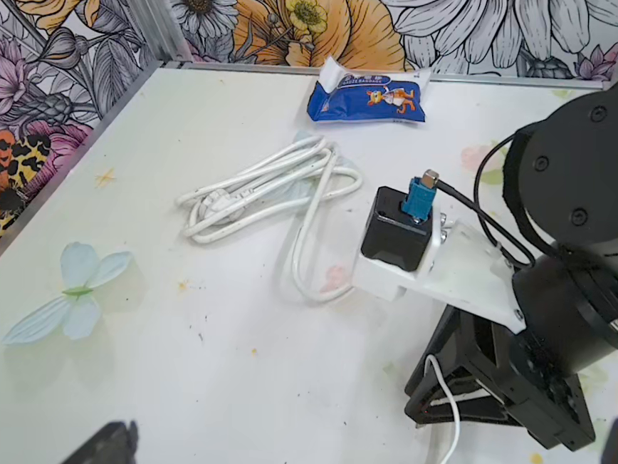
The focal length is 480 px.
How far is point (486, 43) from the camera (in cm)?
65.0
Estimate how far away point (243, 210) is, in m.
0.49
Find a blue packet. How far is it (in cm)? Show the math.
Position in the image: (352, 96)
Edge pixels: (313, 89), (421, 100)
Size in pixels = √((421 - 313)² + (100 - 89)²) = 109 px
Real size ≈ 13.1 cm
Distance from the camera = focal length × real size / size in pixels = 480 × 13.1 / 109 = 57.7 cm
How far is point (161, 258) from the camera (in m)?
0.48
